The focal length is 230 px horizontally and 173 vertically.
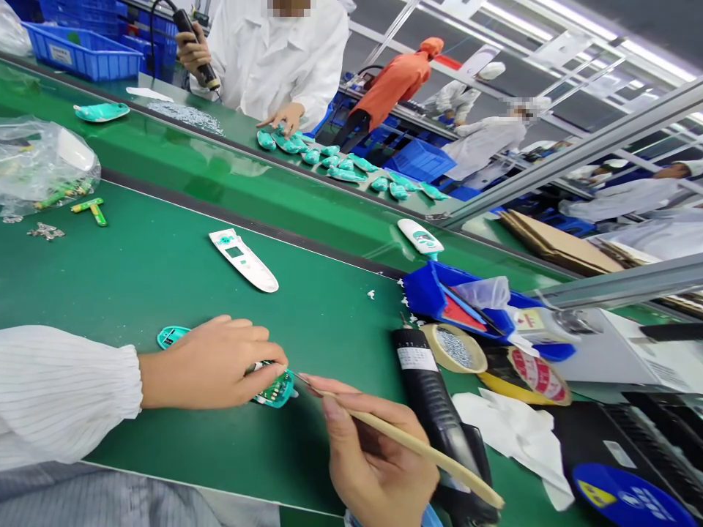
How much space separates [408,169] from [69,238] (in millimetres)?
3519

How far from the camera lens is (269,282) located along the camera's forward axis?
0.945 feet

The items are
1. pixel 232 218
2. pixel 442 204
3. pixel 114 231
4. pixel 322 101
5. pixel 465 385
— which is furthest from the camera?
pixel 442 204

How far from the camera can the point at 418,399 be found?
1.062ft

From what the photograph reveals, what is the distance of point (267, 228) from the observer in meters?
0.362

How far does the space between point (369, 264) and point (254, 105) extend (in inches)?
34.90

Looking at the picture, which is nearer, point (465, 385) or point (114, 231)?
point (114, 231)

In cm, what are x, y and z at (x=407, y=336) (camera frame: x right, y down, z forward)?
(6.1, 12.3, 37.0)

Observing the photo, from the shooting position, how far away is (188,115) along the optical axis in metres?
0.483

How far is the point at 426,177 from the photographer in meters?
3.351

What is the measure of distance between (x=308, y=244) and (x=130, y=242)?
0.909 ft

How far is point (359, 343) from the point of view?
0.340 m

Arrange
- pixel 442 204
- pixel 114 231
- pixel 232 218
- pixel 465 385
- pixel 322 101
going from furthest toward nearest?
pixel 442 204
pixel 322 101
pixel 465 385
pixel 232 218
pixel 114 231

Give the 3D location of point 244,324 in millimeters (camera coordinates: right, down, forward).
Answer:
(-91, 78, 203)

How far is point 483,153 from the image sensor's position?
12.022ft

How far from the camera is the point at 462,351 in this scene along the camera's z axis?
450 millimetres

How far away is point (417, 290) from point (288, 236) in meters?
0.230

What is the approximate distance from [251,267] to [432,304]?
0.861 ft

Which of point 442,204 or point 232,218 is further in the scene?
point 442,204

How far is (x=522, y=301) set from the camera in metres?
0.566

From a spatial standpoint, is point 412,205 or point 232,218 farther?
point 412,205

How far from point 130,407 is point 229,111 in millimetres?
1091

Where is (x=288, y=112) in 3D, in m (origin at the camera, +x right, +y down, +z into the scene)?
(-0.151, -0.547, 0.628)
